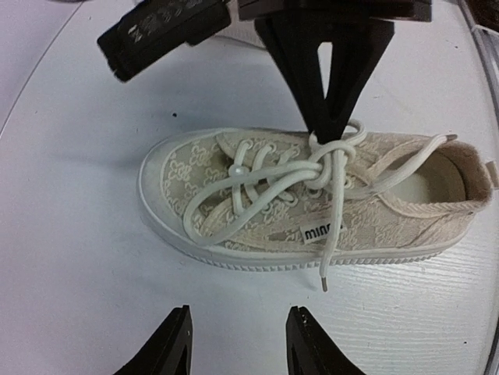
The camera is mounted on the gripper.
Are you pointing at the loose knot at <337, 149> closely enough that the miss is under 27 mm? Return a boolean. false
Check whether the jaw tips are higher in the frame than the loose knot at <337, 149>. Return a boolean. false
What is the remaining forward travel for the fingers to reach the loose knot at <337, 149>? 5.8 cm
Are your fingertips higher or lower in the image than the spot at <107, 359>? higher
